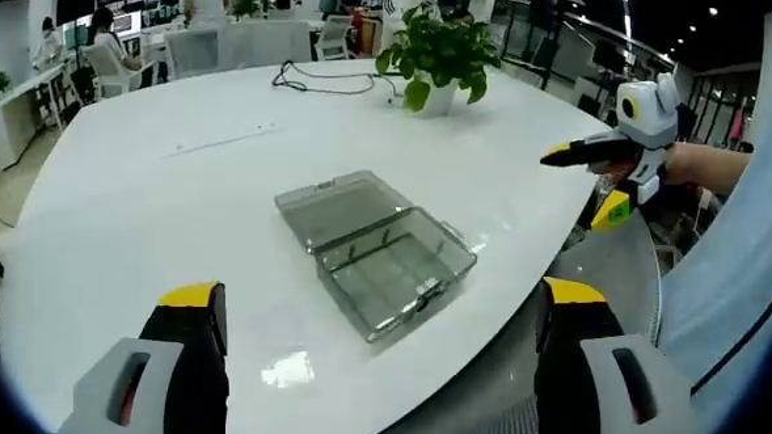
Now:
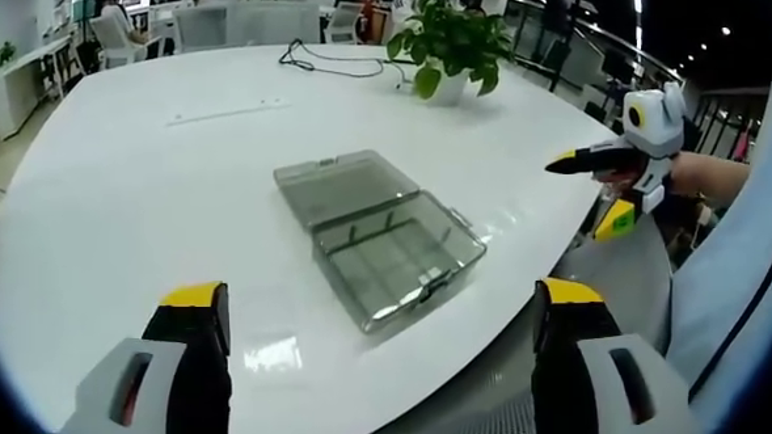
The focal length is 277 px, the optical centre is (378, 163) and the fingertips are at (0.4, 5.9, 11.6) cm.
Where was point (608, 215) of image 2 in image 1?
[603, 207]
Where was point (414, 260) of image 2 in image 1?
[411, 272]
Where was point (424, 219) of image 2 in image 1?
[418, 233]
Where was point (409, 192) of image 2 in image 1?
[403, 208]
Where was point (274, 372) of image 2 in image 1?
[287, 382]
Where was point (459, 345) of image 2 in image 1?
[457, 350]
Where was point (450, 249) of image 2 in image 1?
[444, 260]
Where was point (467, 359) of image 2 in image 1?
[464, 362]
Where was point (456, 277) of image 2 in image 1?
[451, 285]
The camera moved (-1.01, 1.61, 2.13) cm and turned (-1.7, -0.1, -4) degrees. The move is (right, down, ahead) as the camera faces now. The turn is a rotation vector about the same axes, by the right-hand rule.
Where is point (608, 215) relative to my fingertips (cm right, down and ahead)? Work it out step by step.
Same point in image 1: (603, 207)
Lens distortion: too large to triangulate
Estimated depth: about 19.8 cm
Right of the camera: about 22.5 cm
Down from the camera: about 5.1 cm
Offset = (right, down, depth) - fingertips = (22.5, 5.1, 19.8) - (0.4, 5.9, 11.6) = (22.1, -0.8, 8.2) cm
Between the fingers? no
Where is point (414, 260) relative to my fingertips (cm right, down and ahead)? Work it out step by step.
Same point in image 1: (411, 272)
Lens distortion: too large to triangulate
Estimated depth: about 30.8 cm
Right of the camera: about 4.2 cm
Down from the camera: about 11.3 cm
Offset = (right, down, depth) - fingertips = (4.2, 11.3, 30.8) - (0.4, 5.9, 11.6) = (3.8, 5.4, 19.2) cm
Between the fingers? no
